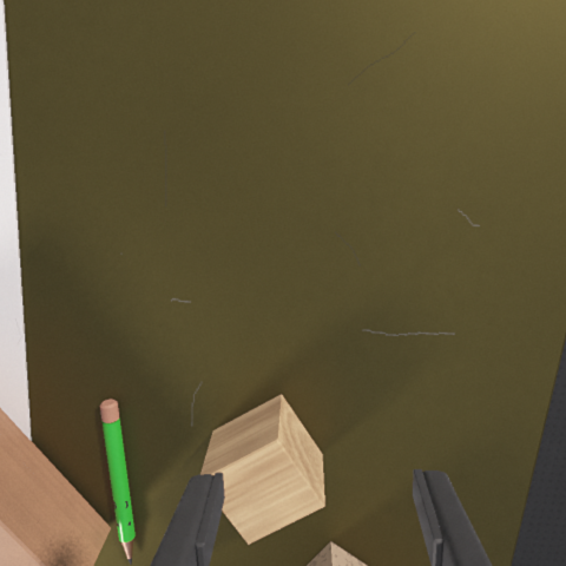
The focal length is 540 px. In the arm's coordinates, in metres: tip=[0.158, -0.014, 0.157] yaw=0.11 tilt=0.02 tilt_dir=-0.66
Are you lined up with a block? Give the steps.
Block: pixel (267, 469)
Going straight down, the gripper lands at: (312, 321)
Offset right in the picture ≈ -0.021 m
Offset up in the picture ≈ -0.050 m
Picture right, in the arm's axes = (cos(yaw), sin(yaw)) = (cos(0.11), sin(0.11)) = (0.994, 0.110)
Picture up, in the arm's axes = (-sin(yaw), cos(yaw)) = (-0.110, 0.994)
Move = offset right × picture right + offset up × picture up = -0.021 × (0.994, 0.110) + (-0.050) × (-0.110, 0.994) = (-0.015, -0.052) m
Target = tip + move = (0.158, -0.014) + (-0.015, -0.052) = (0.143, -0.066) m
Distance to move = √((-0.015)² + (-0.052)²) = 0.054 m
Lined up (within 0.02 m)? 0.054 ≥ 0.02, so no
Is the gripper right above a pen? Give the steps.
Pen: pixel (118, 474)
Going straight down, the gripper lands at: (312, 321)
Offset right in the picture ≈ -0.094 m
Offset up in the picture ≈ -0.073 m
Picture right, in the arm's axes = (cos(yaw), sin(yaw)) = (cos(0.11), sin(0.11)) = (0.994, 0.110)
Picture up, in the arm's axes = (-sin(yaw), cos(yaw)) = (-0.110, 0.994)
Move = offset right × picture right + offset up × picture up = -0.094 × (0.994, 0.110) + (-0.073) × (-0.110, 0.994) = (-0.085, -0.083) m
Target = tip + move = (0.158, -0.014) + (-0.085, -0.083) = (0.073, -0.097) m
Distance to move = √((-0.085)² + (-0.083)²) = 0.119 m
Lined up (within 0.02 m)? 0.119 ≥ 0.02, so no
